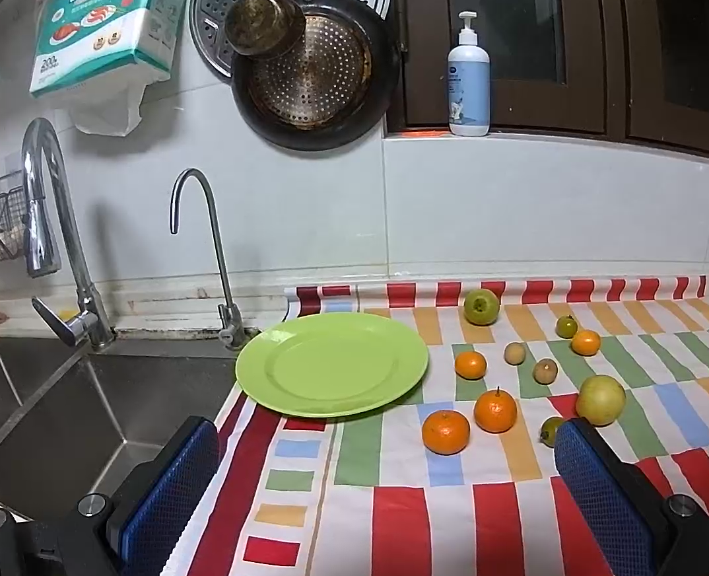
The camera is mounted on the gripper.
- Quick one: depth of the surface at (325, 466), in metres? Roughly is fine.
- approximately 0.32 metres
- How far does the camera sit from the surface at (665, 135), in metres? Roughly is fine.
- approximately 0.52 metres
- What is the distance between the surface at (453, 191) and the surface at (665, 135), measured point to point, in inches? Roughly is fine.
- approximately 17 inches
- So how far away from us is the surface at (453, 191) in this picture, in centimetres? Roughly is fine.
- approximately 55 centimetres
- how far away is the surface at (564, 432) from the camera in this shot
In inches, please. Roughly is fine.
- approximately 4 inches
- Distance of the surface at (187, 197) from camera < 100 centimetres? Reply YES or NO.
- YES
